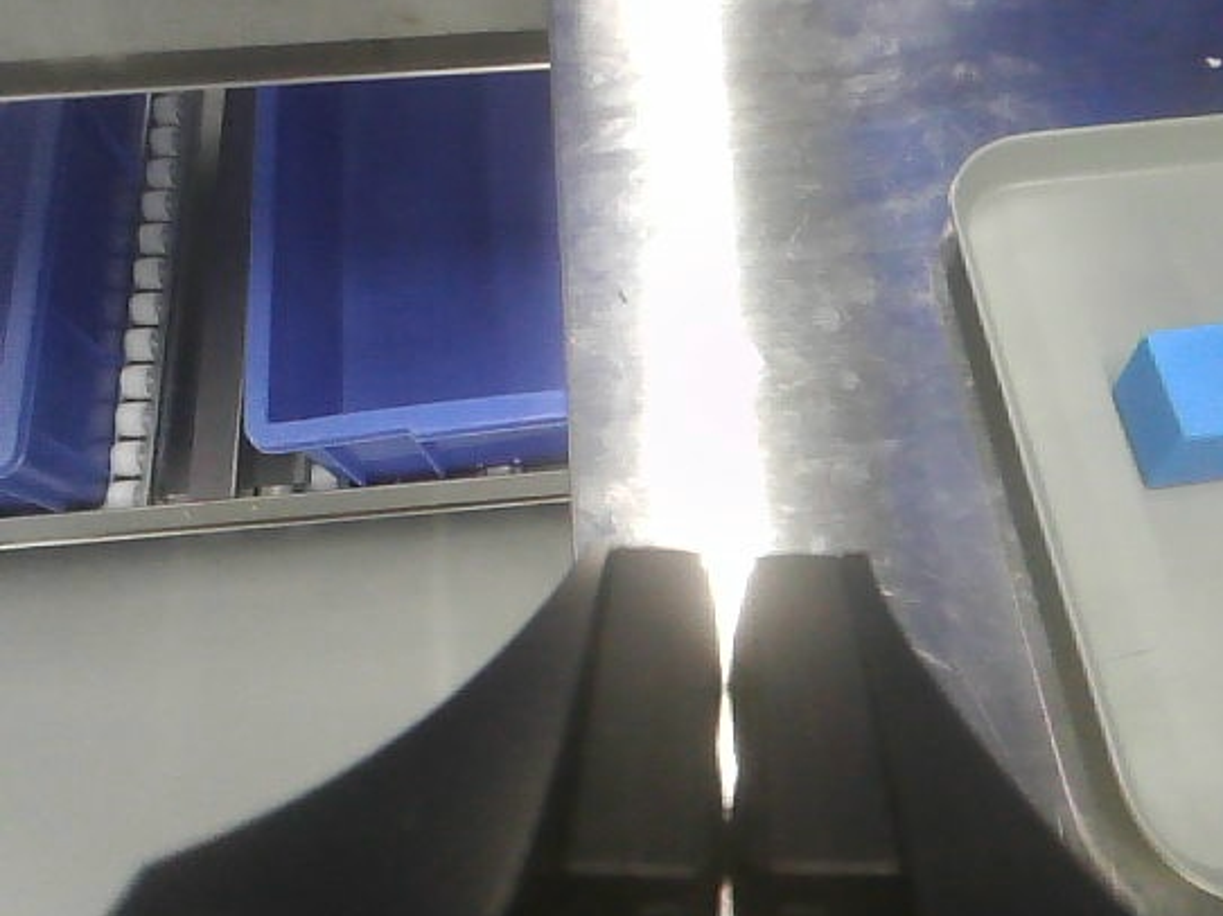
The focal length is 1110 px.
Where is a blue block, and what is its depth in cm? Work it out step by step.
Location: (1206, 398)
Endpoints: (1199, 328), (1218, 480)
Size in the image = √((1218 - 1199)² + (480 - 328)²) = 153 px
True size ≈ 4.5 cm
Depth = focal length × true size / size in the image = 1110 × 4.5 / 153 = 32.6 cm
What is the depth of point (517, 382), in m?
0.97
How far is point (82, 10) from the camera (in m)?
0.49
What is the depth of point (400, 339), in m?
0.99
